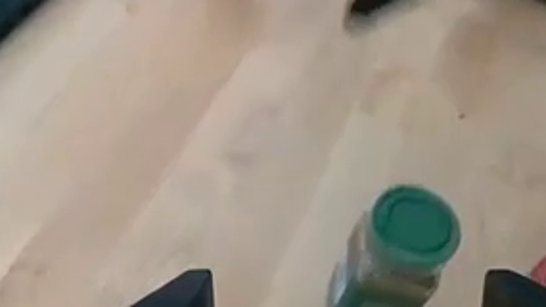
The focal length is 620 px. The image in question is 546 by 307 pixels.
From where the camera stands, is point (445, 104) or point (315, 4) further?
point (315, 4)

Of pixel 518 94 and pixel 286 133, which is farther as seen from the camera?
pixel 518 94

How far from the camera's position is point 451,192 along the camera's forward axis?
443 mm

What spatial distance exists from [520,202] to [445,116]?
89mm

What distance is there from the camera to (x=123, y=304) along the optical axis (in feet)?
1.169

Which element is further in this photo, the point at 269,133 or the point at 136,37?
the point at 136,37

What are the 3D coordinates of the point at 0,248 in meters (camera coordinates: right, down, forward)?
(-0.160, 0.056, 0.366)

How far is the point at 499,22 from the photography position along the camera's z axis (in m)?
0.572

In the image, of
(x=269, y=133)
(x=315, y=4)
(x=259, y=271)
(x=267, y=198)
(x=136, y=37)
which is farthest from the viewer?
(x=315, y=4)

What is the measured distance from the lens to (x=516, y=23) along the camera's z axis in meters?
0.574

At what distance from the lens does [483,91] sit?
1.678 feet

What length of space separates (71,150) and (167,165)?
6.3 centimetres

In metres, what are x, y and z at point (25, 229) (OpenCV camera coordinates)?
(-0.149, 0.046, 0.375)

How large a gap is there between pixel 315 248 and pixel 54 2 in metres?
0.283

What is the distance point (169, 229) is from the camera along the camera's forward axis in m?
0.390

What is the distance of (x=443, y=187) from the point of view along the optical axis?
444 millimetres

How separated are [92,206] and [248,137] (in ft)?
0.388

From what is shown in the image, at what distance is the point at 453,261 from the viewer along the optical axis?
0.407 metres

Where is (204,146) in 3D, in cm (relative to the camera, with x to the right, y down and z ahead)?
(-4.7, -0.4, 43.4)

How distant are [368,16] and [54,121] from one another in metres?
0.261

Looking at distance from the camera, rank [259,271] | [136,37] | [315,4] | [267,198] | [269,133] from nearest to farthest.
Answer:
[259,271] < [267,198] < [269,133] < [136,37] < [315,4]

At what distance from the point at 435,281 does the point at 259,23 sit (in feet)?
0.959

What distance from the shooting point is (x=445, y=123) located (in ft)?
1.587
